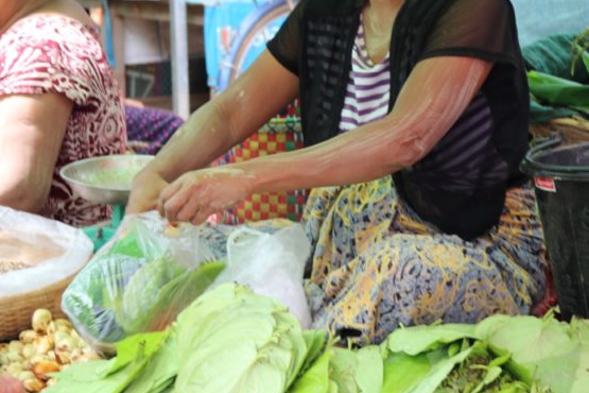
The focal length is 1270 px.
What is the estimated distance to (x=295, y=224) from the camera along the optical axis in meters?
3.16

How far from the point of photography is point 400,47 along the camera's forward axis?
9.47 feet

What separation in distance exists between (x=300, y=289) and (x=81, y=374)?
0.67 meters

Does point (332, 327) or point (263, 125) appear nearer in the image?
point (332, 327)

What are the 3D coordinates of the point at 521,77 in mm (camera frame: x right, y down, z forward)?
(518, -272, 2868)

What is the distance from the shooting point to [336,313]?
2.75 m

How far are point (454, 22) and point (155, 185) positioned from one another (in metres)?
0.81

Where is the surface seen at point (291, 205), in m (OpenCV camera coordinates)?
(-0.01, 0.03, 3.67)

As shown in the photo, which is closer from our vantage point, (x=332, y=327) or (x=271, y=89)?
(x=332, y=327)

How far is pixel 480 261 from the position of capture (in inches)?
109

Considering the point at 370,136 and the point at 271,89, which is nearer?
the point at 370,136

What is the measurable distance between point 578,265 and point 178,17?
373cm

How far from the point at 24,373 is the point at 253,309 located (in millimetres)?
638

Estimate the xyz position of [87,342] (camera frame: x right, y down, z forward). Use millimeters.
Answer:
(-446, 314, 2781)

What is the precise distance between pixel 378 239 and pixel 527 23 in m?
1.42

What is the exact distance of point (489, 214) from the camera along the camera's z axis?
9.43ft

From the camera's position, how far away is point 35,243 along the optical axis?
3.24 metres

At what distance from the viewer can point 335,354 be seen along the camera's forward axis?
8.27 feet

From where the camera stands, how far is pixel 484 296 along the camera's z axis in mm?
2750

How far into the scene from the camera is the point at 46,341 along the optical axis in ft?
9.33

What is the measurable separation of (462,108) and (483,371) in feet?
2.01
